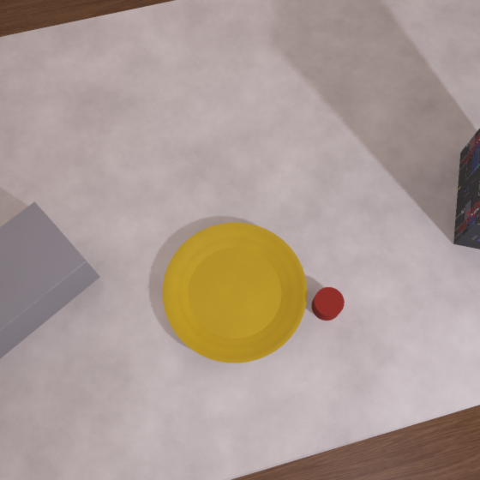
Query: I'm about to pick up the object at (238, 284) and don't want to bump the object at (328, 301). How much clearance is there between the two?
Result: 0.6cm
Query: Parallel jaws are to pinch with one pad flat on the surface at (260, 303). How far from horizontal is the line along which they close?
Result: 90°
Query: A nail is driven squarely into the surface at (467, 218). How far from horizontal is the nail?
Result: 0°
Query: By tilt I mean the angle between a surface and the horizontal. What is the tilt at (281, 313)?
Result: 22°
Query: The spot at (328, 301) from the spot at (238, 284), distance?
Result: 8.8cm
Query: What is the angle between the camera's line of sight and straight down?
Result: 20°
